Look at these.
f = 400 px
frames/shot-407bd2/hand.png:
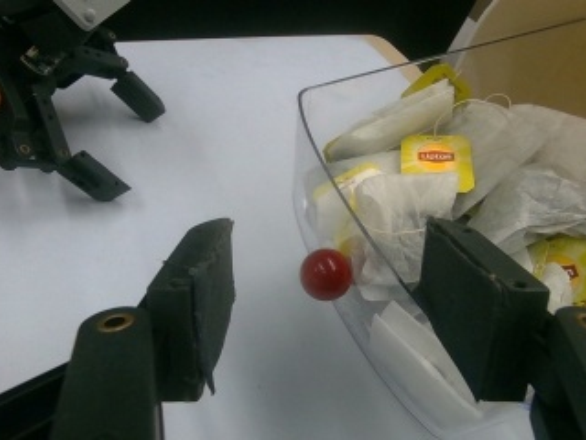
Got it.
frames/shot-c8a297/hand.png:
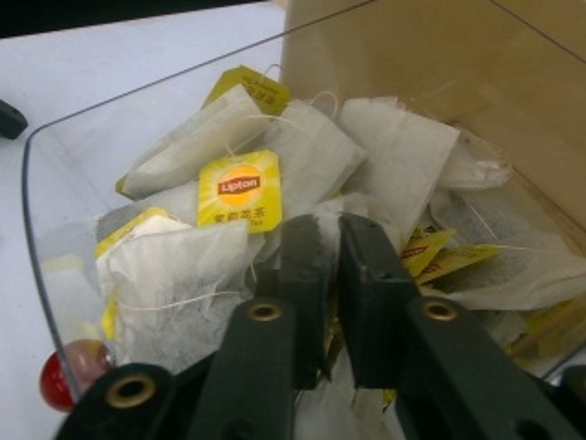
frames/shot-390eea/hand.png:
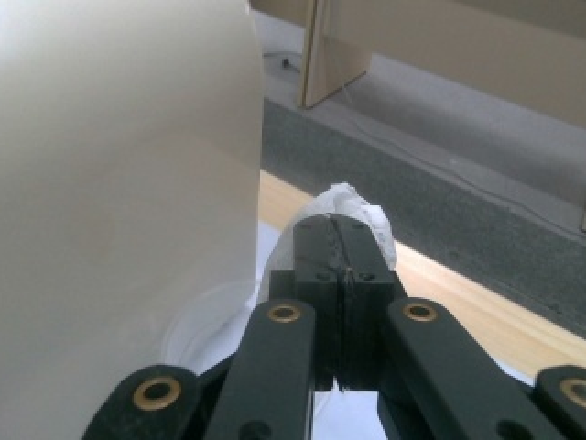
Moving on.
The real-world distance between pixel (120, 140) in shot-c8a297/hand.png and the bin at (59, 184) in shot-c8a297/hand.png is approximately 5.8 cm.
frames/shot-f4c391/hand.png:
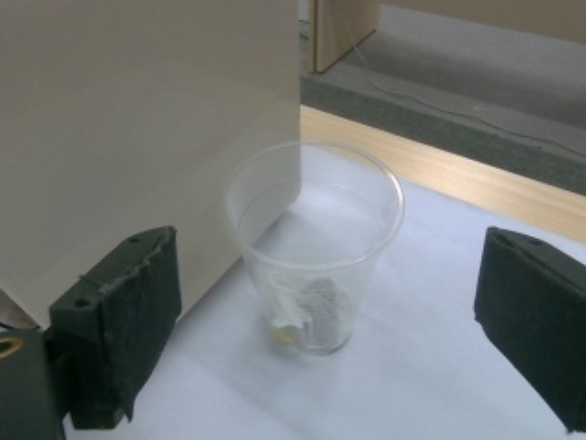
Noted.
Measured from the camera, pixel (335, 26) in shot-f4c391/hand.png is 164.9 cm away.
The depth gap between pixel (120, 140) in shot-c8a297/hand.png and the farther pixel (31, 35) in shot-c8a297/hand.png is 8.9 cm.
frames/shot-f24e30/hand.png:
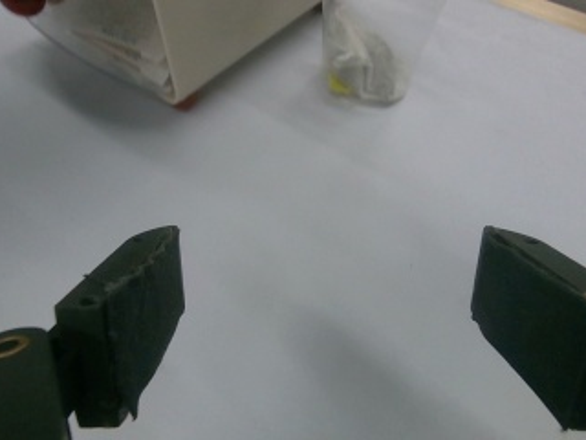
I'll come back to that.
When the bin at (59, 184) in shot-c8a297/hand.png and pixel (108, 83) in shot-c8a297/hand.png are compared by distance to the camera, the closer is the bin at (59, 184) in shot-c8a297/hand.png.
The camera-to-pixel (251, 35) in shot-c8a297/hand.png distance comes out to 43.6 cm.
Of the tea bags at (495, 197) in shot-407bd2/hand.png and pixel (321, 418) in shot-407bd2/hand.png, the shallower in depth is the tea bags at (495, 197) in shot-407bd2/hand.png.
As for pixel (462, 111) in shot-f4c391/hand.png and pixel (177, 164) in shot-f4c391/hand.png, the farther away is pixel (462, 111) in shot-f4c391/hand.png.
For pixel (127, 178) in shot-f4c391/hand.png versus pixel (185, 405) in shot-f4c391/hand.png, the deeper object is pixel (185, 405) in shot-f4c391/hand.png.
